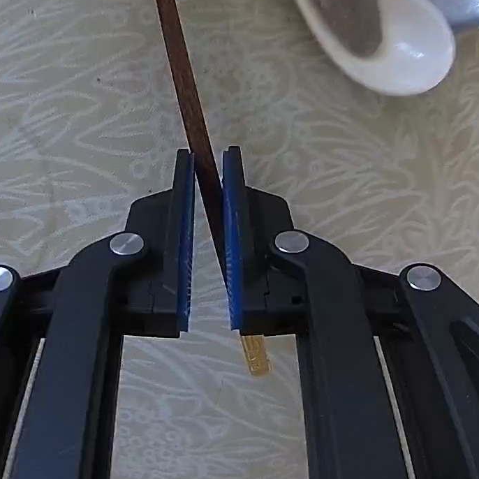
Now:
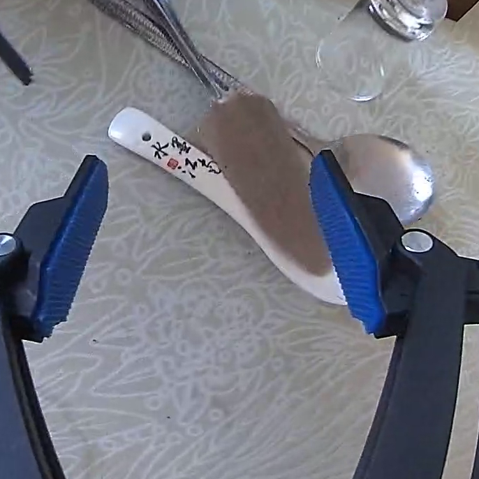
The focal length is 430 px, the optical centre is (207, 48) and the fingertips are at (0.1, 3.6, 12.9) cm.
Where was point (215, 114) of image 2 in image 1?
out of view
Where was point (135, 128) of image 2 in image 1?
out of view
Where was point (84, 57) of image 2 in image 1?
out of view
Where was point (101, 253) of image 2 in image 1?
out of view
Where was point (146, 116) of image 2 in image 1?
out of view
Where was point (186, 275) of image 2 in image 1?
[213, 25]
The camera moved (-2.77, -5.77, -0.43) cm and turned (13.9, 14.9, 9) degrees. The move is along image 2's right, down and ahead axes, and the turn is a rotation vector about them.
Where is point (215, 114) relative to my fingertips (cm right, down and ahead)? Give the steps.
Same point in image 1: out of view, so can't triangulate
Depth by eye ≈ 17.4 cm
Right of the camera = (x - centre x) * depth / focal length = (215 - 207) * 17.4 / 430 = 0.3 cm
Down from the camera = (y - centre y) * depth / focal length = (114 - 48) * 17.4 / 430 = 2.7 cm
Offset = (right, down, depth) - fingertips = (0.3, 2.7, 17.4) - (0.1, 3.6, 12.9) = (0.2, -0.9, 4.5) cm
If I closed now, would that point be between the fingertips? no
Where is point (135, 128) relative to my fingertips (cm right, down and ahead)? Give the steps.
Same point in image 1: out of view, so can't triangulate
Depth by eye ≈ 17.1 cm
Right of the camera = (x - centre x) * depth / focal length = (135 - 207) * 17.1 / 430 = -2.9 cm
Down from the camera = (y - centre y) * depth / focal length = (128 - 48) * 17.1 / 430 = 3.2 cm
Offset = (right, down, depth) - fingertips = (-2.9, 3.2, 17.1) - (0.1, 3.6, 12.9) = (-3.0, -0.4, 4.2) cm
If I closed now, would that point be between the fingertips? no
